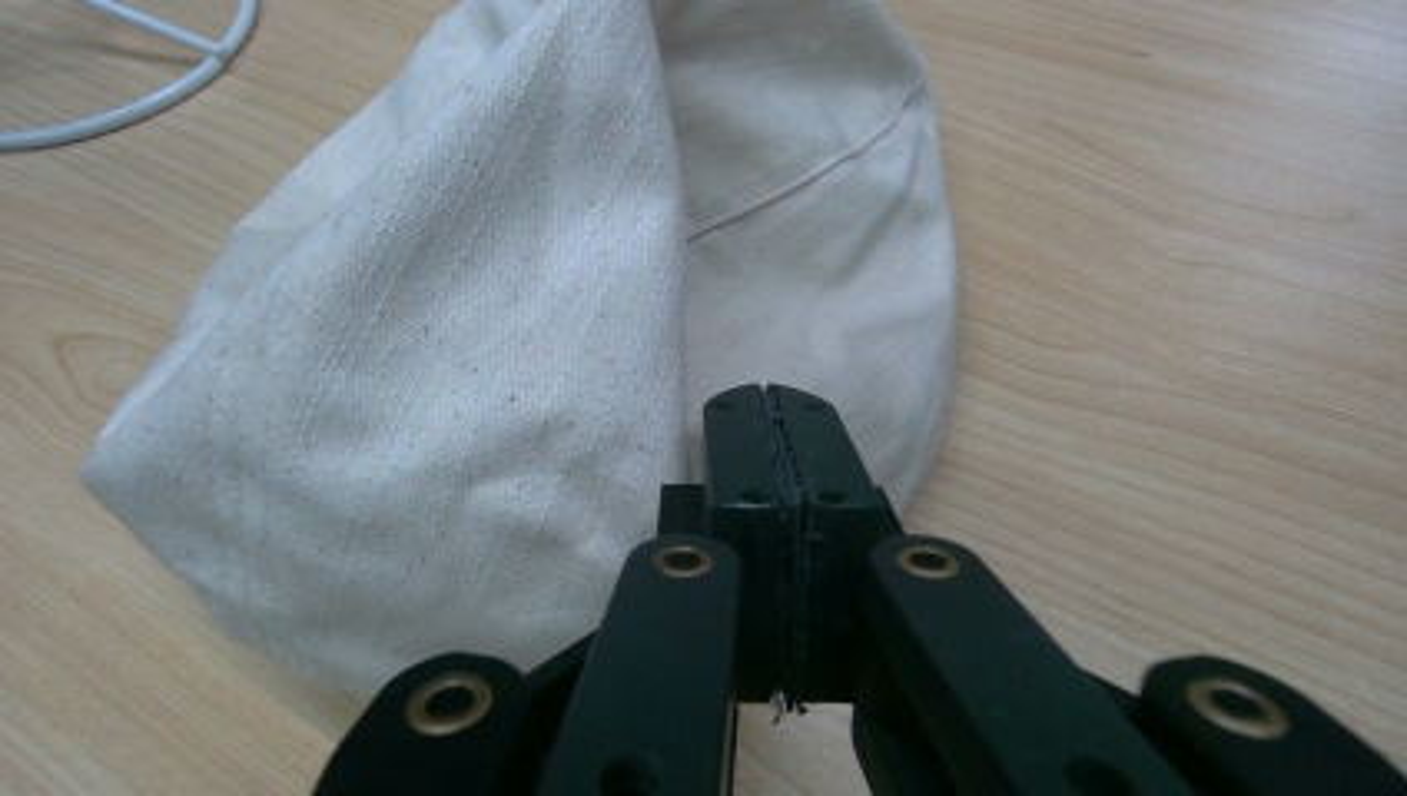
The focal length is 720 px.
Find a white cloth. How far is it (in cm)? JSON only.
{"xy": [618, 223], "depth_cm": 13.1}
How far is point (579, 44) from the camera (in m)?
0.13
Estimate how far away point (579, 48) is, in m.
0.13
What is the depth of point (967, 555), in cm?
7.2
